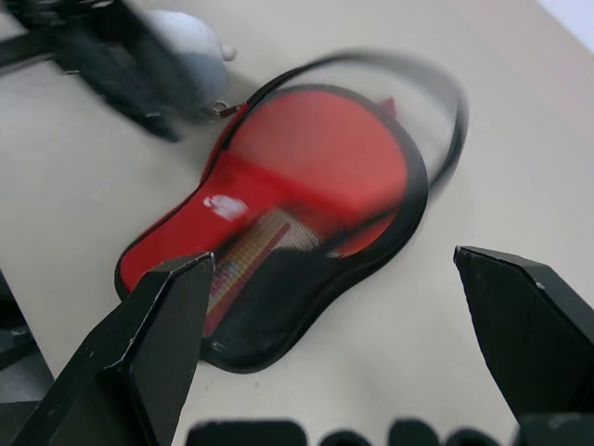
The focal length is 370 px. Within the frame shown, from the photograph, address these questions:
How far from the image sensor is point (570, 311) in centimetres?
6.5

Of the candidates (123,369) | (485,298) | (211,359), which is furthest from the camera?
(211,359)

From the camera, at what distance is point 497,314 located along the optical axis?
0.083 m

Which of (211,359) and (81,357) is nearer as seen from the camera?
(81,357)

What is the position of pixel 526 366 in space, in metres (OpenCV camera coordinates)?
(0.046, 0.029, 0.072)

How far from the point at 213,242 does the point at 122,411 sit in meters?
0.196

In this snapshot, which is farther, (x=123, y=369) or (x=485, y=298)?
(x=485, y=298)

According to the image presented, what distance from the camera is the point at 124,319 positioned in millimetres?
66

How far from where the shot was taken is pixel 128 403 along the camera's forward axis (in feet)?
0.198

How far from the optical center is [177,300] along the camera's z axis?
0.253 feet

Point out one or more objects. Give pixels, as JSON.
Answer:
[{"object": "pale grey ball", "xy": [189, 41]}]

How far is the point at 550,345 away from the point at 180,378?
7.2 cm

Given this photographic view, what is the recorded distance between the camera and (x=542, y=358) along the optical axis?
6.8 cm

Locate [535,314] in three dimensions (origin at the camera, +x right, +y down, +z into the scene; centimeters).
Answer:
(4.7, 1.8, 7.0)

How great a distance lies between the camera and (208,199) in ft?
0.874

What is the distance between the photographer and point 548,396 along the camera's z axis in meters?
0.066

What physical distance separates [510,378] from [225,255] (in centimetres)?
20.0
